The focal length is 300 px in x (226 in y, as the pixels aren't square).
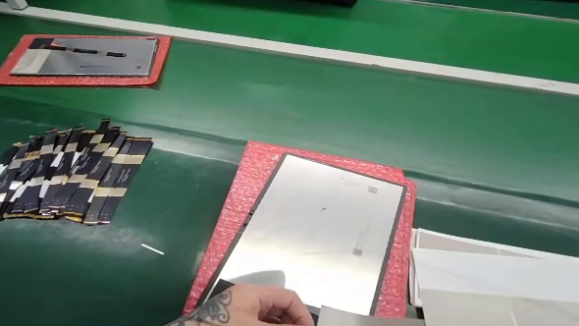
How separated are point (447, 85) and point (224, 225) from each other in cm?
46.7

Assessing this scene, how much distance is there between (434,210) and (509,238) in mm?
86

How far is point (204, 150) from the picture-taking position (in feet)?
1.357

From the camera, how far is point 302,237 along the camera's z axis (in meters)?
0.322

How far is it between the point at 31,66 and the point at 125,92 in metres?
0.205

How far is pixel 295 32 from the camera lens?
74.5cm

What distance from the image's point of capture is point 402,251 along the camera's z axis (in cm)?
34.1

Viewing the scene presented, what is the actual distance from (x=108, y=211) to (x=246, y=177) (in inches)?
7.06

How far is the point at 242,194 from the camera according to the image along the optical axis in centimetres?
33.9

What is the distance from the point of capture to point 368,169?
0.388 meters

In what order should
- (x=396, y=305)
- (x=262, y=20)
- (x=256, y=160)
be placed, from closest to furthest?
(x=396, y=305) < (x=256, y=160) < (x=262, y=20)

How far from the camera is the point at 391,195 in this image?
366mm

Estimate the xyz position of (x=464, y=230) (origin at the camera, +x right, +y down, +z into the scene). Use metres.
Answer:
(0.202, 0.106, 0.402)

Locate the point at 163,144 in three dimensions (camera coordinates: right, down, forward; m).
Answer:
(-0.180, -0.035, 0.412)

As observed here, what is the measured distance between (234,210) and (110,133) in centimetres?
24.0

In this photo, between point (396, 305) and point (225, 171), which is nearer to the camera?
point (396, 305)

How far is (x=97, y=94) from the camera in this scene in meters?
0.457

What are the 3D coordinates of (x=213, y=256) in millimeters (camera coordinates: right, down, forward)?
(-78, 125, 298)

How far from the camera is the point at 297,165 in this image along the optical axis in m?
0.371

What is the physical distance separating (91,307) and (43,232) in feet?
0.409

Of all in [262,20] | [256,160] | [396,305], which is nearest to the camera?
[396,305]

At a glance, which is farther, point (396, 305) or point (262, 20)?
point (262, 20)

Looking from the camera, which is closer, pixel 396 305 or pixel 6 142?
pixel 396 305
